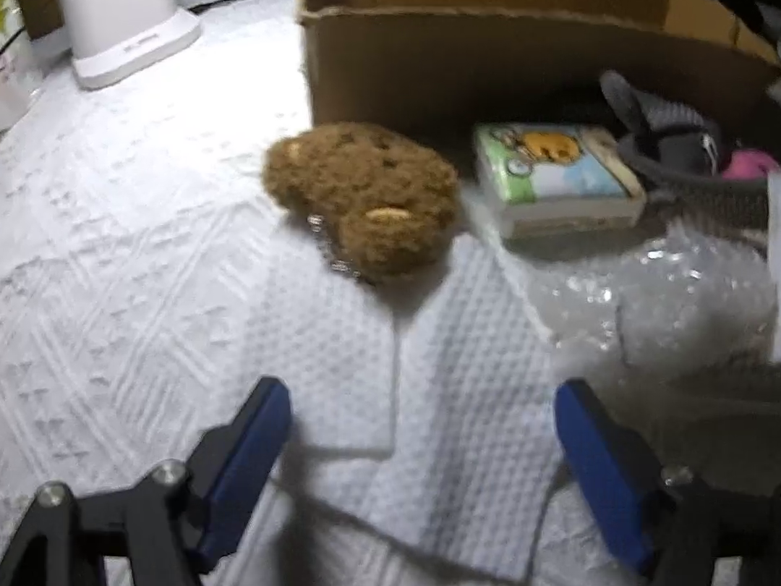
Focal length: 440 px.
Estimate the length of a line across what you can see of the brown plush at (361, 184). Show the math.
Physical size ~ 5.4 cm
Opposite edges: (329, 261), (386, 128)
Size in the image = sqrt((386 - 329)**2 + (261 - 128)**2) = 145 px
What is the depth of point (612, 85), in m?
0.145
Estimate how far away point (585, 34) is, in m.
0.152
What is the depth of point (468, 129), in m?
0.205
